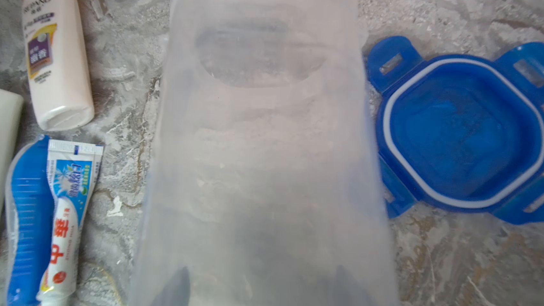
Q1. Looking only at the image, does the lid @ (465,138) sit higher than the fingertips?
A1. Yes

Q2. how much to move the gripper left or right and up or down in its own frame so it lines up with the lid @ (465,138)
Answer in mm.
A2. 120 millimetres to the right, 40 millimetres up

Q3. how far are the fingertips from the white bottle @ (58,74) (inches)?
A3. 7.6 inches

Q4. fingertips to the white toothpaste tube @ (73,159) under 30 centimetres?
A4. Yes

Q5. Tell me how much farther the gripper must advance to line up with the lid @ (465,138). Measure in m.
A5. 0.058 metres

